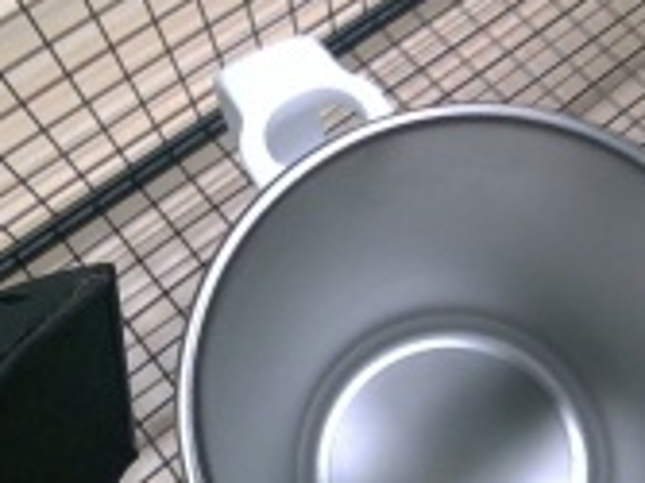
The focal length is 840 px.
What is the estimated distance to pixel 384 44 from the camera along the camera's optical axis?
271 mm

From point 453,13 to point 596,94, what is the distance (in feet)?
0.178

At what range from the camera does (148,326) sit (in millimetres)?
243

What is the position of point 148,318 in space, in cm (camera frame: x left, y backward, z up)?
(4.7, -24.4, -2.2)

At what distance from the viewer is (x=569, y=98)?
0.844 feet

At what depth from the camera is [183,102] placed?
0.271 metres

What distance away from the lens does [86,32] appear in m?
0.287

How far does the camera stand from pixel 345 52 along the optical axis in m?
0.270

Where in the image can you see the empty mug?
[480,407]

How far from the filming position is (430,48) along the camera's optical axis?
0.269 metres

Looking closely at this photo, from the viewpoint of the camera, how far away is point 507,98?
0.846 feet

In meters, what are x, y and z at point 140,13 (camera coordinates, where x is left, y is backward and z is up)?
(0.058, -0.287, 0.074)

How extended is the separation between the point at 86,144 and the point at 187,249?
0.049 meters
